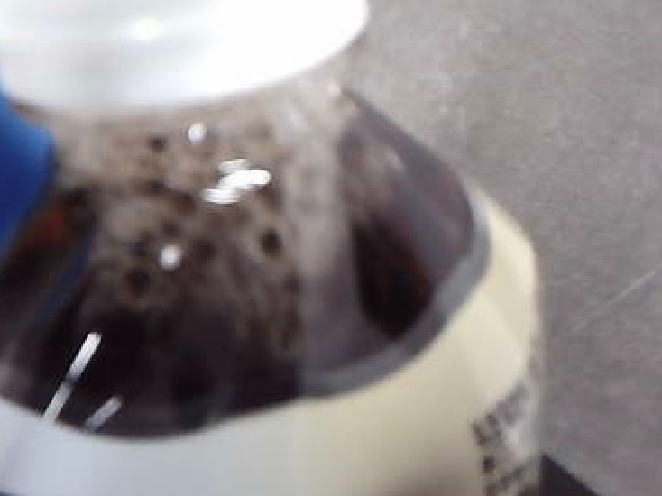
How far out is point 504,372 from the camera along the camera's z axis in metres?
0.065

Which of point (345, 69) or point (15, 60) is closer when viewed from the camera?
point (15, 60)

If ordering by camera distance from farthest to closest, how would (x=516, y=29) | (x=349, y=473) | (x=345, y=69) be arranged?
(x=516, y=29) → (x=345, y=69) → (x=349, y=473)

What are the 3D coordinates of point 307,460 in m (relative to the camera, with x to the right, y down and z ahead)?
(-0.002, 0.015, 0.058)

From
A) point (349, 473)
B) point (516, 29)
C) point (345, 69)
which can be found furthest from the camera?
point (516, 29)

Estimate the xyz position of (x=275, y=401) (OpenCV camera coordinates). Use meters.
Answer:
(-0.004, 0.011, 0.059)

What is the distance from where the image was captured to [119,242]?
65mm

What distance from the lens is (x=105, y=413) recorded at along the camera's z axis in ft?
0.199

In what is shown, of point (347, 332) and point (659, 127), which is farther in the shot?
point (659, 127)

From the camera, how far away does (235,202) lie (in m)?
0.064

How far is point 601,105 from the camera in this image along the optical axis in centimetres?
33.6

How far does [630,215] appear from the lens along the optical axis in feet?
1.061

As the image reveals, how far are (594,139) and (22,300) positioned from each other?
0.298 metres

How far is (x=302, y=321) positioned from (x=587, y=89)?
30.4 cm

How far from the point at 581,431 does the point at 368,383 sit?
0.833 ft

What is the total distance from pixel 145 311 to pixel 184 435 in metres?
0.010

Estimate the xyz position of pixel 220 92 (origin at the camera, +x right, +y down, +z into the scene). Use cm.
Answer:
(-0.8, -1.2, 6.1)

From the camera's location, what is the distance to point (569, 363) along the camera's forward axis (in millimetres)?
300

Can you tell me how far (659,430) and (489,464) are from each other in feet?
0.856

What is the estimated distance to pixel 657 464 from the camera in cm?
29.6

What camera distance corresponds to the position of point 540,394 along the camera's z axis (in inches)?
11.61

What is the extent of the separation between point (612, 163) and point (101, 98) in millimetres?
297

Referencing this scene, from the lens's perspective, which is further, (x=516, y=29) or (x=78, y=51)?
(x=516, y=29)
